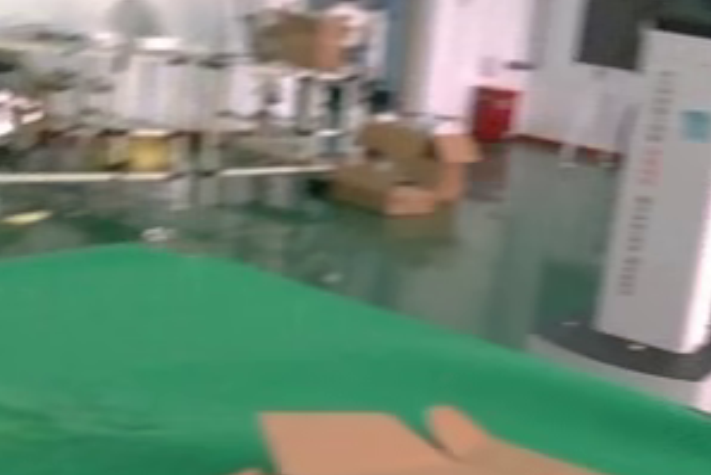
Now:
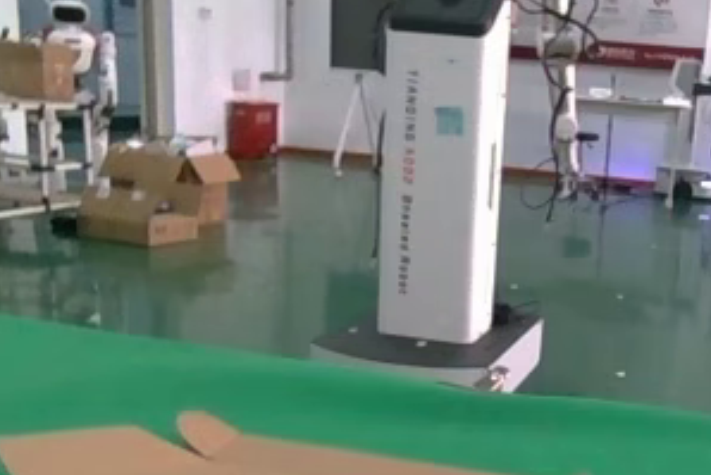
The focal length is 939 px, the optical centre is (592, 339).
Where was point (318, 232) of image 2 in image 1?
[541, 221]
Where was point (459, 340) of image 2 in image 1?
[675, 349]
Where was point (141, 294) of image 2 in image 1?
[372, 260]
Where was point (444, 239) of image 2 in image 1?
[672, 246]
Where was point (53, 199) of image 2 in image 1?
[311, 161]
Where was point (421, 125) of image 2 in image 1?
[668, 127]
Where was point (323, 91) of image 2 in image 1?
[563, 84]
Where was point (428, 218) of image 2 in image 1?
[659, 222]
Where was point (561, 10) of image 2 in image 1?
out of view
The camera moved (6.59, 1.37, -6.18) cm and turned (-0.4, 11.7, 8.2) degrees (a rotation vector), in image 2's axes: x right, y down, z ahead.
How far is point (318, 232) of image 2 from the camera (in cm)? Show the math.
In image 1: (541, 221)
Lens distortion: small
With the camera's turn undone = (541, 221) rotated by (0.4, -11.7, -8.2) degrees = (327, 233)
Shift in x = 327 − 318 = 9 px, too small to triangulate
Estimated depth ≈ 509.2 cm
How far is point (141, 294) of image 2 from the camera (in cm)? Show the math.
In image 1: (372, 260)
Lens distortion: small
With the camera's turn undone = (372, 260) rotated by (0.4, -11.7, -8.2) degrees = (146, 296)
Shift in x = 146 − 141 = 5 px, too small to triangulate
Estimated depth ≈ 385.7 cm
